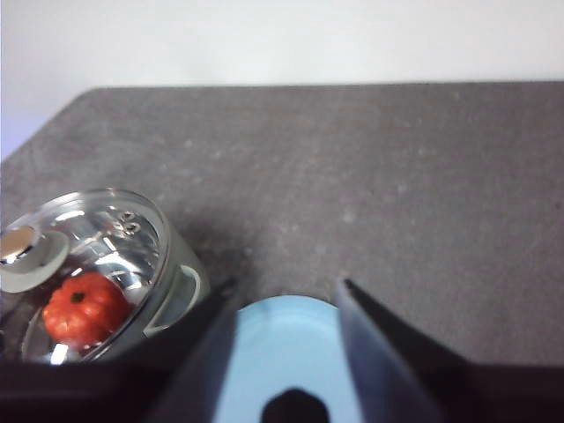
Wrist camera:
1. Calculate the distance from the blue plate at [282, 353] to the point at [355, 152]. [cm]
It's about 33.6 cm.
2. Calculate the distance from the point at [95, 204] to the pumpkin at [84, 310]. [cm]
It's about 12.4 cm.
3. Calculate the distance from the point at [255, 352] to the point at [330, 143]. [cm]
It's about 36.3 cm.
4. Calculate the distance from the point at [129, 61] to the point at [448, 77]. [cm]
It's about 69.0 cm.
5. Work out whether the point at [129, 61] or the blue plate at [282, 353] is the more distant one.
The point at [129, 61] is the more distant one.
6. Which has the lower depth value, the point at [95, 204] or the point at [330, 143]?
That would be the point at [95, 204].
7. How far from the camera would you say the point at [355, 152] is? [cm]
It's about 62.8 cm away.
